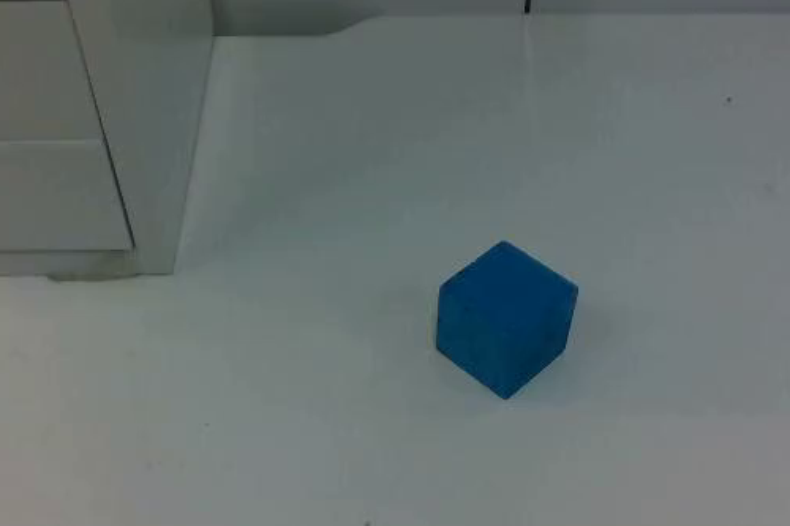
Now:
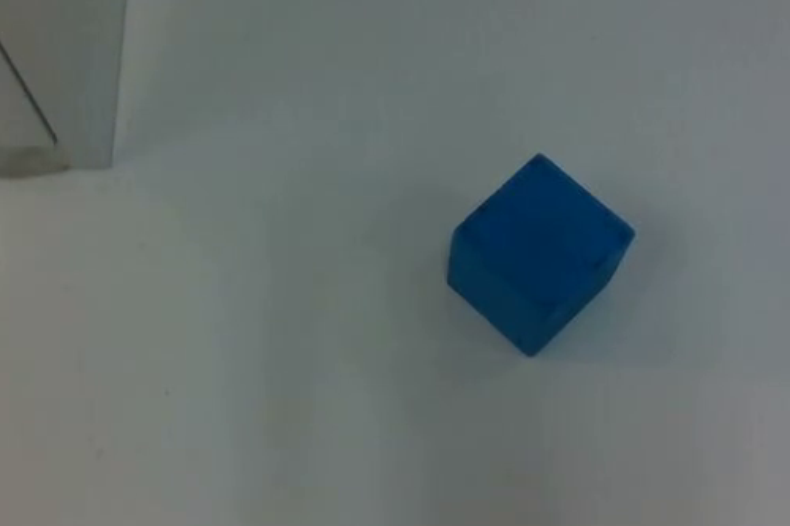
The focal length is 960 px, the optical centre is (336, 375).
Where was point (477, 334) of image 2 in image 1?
[461, 385]
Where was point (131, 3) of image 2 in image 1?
[196, 176]
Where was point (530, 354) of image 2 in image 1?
[504, 398]
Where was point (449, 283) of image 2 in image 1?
[437, 347]
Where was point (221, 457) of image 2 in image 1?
[250, 470]
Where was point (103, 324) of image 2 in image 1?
[158, 377]
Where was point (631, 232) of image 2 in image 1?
[575, 288]
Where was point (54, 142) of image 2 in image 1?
[133, 247]
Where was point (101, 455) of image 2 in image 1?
[150, 468]
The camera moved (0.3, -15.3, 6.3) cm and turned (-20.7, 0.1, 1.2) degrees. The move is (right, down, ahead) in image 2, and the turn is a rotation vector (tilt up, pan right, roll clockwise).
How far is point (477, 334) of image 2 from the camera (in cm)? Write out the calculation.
In image 1: (461, 385)
Lens distortion: small
With the camera's turn undone = (461, 385) rotated by (20.7, -0.1, -1.2) degrees = (464, 21)
Shift in y = 21 - 334 = -313 px
Pixels from centre = 21 - 375 = -354 px
Depth = (focal length × move down - pixels from centre × move ahead) / shift = (960 × (-15.3) - (-354) × 6.3) / (-313) = (-14688 - (-2230.2)) / (-313) = -12457.8 / (-313) = 39.8 cm
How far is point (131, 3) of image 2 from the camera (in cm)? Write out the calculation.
In image 1: (196, 176)
Lens distortion: small
With the camera's turn undone = (196, 176) rotated by (20.7, -0.1, -1.2) degrees = (163, -231)
Shift in y = -231 - 3 = -234 px
Pixels from centre = -231 - 375 = -606 px
Depth = (focal length × move down - pixels from centre × move ahead) / shift = (960 × (-15.3) - (-606) × 6.3) / (-234) = (-14688 - (-3817.8)) / (-234) = -10870.2 / (-234) = 46.5 cm
